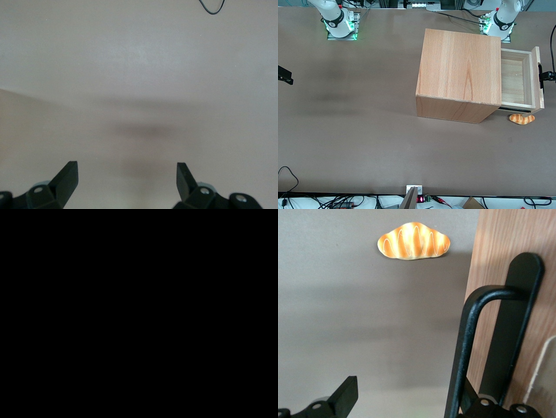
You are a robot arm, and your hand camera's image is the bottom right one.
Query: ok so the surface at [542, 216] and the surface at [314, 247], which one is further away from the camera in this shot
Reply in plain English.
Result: Of the surface at [542, 216] and the surface at [314, 247], the more remote from the camera is the surface at [314, 247].
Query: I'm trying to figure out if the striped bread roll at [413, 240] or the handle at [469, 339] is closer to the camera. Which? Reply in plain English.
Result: Looking at the striped bread roll at [413, 240] and the handle at [469, 339], what sits nearer the lens is the handle.
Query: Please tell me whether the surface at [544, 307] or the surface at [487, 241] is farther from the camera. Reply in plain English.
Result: Ranking the surface at [544, 307] and the surface at [487, 241] by depth, the farther comes out as the surface at [487, 241].
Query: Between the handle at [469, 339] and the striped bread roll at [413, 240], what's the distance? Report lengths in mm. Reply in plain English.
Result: From the handle at [469, 339] to the striped bread roll at [413, 240] it is 244 mm.
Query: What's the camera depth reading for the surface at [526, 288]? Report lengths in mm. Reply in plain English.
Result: The surface at [526, 288] lies at roughly 107 mm from the camera.
